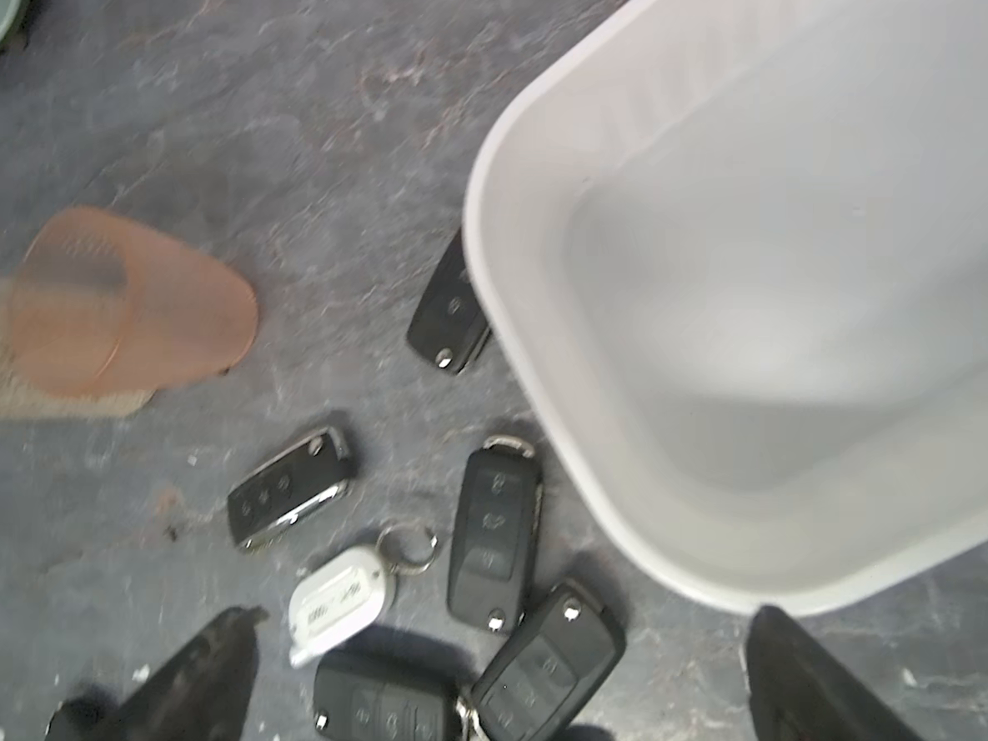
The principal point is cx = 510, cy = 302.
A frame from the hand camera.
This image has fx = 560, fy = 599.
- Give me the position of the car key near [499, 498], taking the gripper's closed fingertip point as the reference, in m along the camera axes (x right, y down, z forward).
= (-0.002, 0.022, 0.127)
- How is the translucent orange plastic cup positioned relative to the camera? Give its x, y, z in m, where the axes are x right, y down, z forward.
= (-0.146, 0.004, 0.217)
